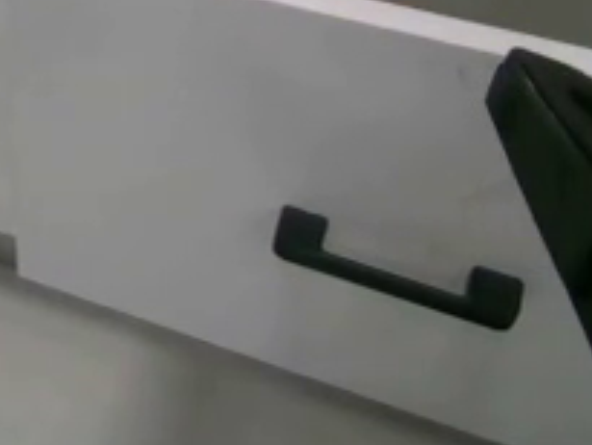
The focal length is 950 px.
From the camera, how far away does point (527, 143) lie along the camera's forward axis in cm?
13.4

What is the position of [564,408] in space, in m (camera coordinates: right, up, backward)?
(0.113, -0.081, -0.459)

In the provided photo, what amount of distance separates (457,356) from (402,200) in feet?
0.298

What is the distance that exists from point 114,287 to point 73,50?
14.4 cm

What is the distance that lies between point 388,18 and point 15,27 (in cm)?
15.3

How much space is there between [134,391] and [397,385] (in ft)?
1.245

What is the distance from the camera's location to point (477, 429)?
484 millimetres

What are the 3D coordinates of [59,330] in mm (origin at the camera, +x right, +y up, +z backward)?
(-209, -98, -824)

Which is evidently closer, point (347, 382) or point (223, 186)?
point (223, 186)

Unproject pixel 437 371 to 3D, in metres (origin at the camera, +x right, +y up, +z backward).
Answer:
(0.061, -0.067, -0.463)

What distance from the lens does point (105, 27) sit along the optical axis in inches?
14.69

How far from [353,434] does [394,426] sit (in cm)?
3.7

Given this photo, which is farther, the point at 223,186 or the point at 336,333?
the point at 336,333

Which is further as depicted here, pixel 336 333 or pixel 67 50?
pixel 336 333

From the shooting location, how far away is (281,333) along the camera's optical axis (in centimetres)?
47.3

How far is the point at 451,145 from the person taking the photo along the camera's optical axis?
14.77 inches

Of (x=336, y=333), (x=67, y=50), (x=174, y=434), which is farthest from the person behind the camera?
(x=174, y=434)

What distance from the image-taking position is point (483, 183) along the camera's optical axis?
15.09 inches

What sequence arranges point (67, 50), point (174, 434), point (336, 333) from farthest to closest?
point (174, 434) → point (336, 333) → point (67, 50)

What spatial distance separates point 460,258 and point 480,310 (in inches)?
0.86

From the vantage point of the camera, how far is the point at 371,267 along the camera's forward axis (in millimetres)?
411

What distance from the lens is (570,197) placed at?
0.123 meters

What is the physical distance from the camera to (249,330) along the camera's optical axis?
0.479 m
